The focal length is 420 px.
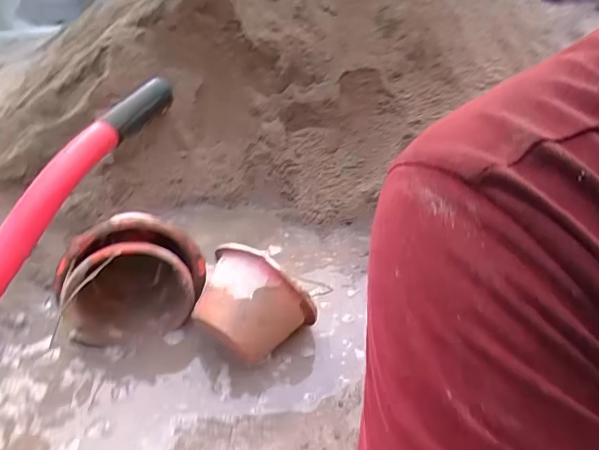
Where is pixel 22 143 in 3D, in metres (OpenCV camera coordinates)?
(-0.825, -0.243, 1.235)

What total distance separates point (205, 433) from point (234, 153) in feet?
2.873

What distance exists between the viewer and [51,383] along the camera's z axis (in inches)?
32.14

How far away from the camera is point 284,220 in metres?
1.280

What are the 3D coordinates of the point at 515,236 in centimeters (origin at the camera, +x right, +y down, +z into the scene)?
(6.7, 0.4, 12.9)

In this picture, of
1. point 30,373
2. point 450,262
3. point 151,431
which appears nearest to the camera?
point 450,262

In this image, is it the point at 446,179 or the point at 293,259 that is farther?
the point at 293,259

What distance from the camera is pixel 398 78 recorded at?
50.96 inches

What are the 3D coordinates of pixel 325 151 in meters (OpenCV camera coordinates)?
(0.085, -0.238, 1.345)

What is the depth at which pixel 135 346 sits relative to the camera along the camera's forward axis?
0.911 m

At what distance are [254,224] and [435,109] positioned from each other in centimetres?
66.0

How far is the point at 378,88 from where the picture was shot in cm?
131.9

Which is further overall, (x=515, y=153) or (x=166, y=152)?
(x=166, y=152)

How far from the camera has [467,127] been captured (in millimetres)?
160

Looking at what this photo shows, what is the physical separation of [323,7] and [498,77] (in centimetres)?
59.6

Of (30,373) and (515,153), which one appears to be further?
(30,373)

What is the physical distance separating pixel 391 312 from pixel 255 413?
0.729 m

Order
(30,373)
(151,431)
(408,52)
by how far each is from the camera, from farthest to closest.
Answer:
(408,52)
(30,373)
(151,431)

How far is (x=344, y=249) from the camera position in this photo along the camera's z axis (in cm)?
118.1

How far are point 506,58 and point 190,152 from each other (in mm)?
1082

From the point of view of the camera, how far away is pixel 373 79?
1.319 m

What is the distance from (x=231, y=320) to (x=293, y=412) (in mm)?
205

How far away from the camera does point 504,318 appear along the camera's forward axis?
0.124 m
